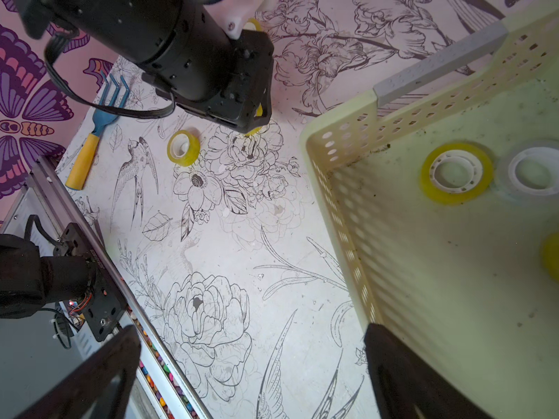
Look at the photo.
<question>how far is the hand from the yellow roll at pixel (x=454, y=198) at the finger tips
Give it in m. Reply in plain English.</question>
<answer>Approximately 0.215 metres.</answer>
